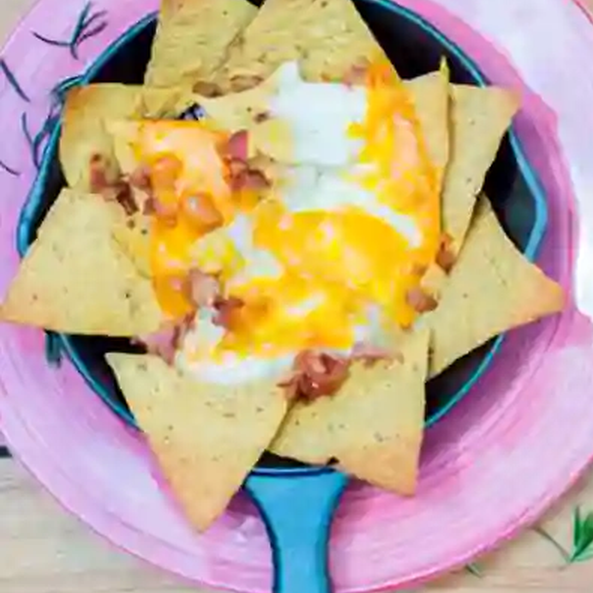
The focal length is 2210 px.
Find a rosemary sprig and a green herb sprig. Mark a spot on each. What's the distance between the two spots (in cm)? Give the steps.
Rosemary sprig: at (80, 30), depth ≈ 85.8 cm
Green herb sprig: at (581, 538), depth ≈ 86.1 cm
Gap in the image plane ≈ 27.7 cm
Depth gap = 86.1 - 85.8 = 0.3 cm
Total distance = √(gap in the image plane² + depth gap²) = √(27.7² + 0.3²) = 27.7 cm
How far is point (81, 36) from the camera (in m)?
0.858
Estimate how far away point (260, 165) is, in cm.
79.2
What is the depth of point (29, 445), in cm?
84.3
